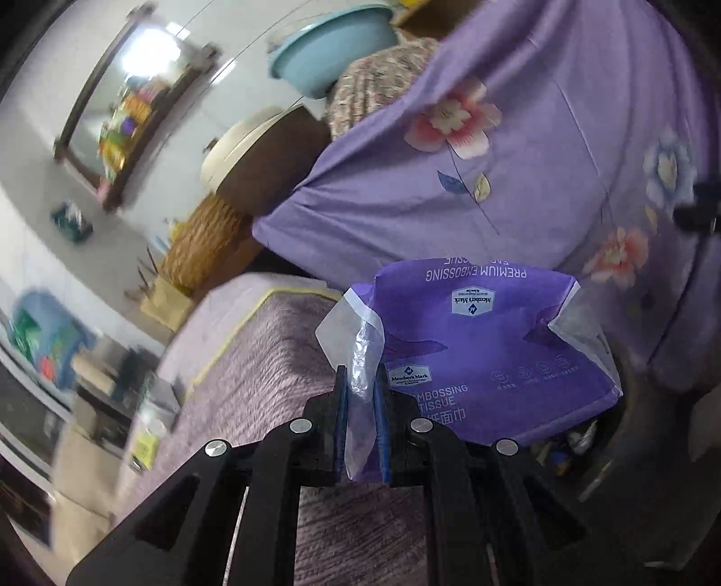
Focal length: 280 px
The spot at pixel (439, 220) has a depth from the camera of 45cm.
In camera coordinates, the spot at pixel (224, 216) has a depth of 58cm.
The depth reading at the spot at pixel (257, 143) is 41cm.
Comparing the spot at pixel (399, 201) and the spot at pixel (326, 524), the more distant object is the spot at pixel (399, 201).
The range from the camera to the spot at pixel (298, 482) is 6cm.
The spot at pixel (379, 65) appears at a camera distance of 37cm.
